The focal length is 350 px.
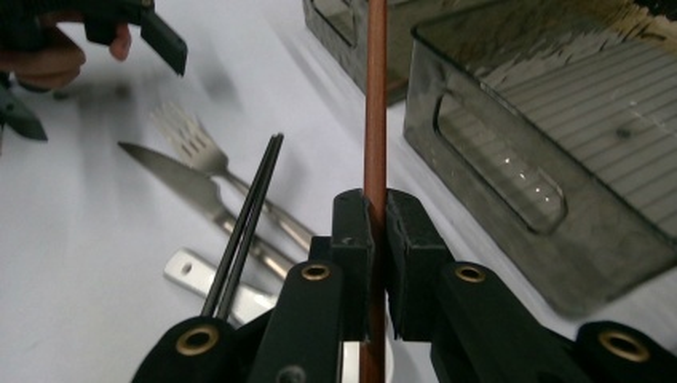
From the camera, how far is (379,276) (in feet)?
0.28

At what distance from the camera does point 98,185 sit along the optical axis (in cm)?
23.5

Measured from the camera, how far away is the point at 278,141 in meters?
0.21

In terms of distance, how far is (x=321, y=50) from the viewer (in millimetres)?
315

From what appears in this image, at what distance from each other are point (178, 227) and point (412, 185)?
5.75 inches

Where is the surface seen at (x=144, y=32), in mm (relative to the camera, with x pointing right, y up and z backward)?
(-135, 111, -240)

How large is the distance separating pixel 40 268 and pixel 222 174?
0.378 feet

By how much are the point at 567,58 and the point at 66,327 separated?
1.249ft

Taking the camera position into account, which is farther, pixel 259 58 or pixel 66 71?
pixel 259 58

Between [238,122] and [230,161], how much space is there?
41 millimetres

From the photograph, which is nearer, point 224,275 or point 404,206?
point 404,206

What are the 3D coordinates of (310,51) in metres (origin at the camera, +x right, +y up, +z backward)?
(-0.025, 0.127, -0.316)

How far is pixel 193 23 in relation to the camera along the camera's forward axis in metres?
0.36

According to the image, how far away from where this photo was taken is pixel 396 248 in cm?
7.9

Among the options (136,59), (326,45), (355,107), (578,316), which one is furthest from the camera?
(136,59)

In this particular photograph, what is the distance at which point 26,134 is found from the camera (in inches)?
6.89

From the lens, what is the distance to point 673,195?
20.0 cm

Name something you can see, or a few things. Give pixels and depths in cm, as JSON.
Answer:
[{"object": "brown chopstick", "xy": [376, 96], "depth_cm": 10.3}]
